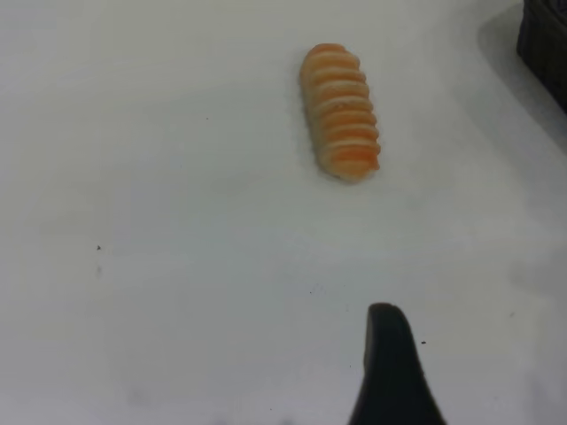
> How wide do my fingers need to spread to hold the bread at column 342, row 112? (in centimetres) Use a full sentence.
The width across the bread at column 342, row 112 works out to 6.7 centimetres.
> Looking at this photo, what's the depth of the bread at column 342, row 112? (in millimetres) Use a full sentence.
The estimated depth of the bread at column 342, row 112 from the camera is 509 millimetres.
